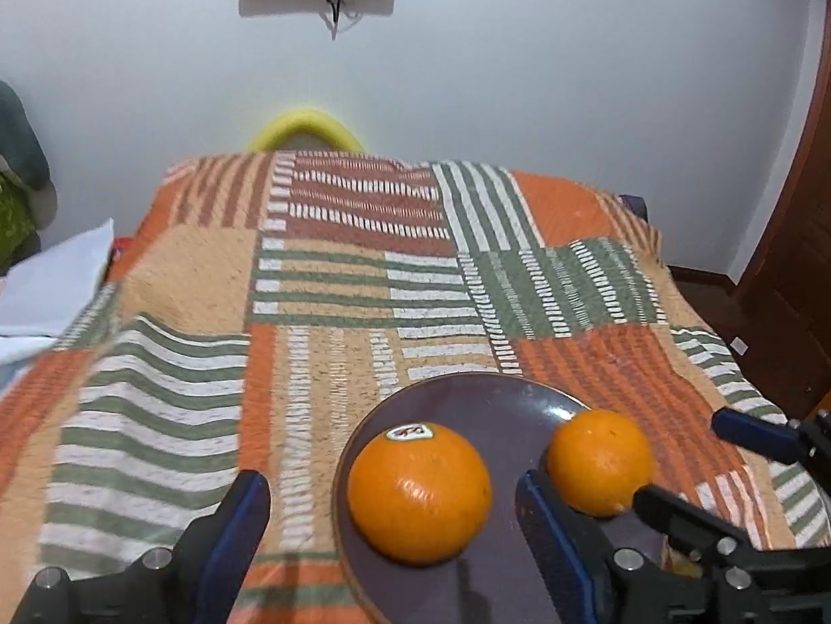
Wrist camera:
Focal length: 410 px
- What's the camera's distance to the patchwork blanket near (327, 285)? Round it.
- Approx. 35 cm.
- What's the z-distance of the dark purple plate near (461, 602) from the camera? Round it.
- Approx. 18 cm.
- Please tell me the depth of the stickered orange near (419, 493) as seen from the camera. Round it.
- Approx. 17 cm.
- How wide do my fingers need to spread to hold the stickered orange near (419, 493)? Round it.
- Approx. 6 cm.
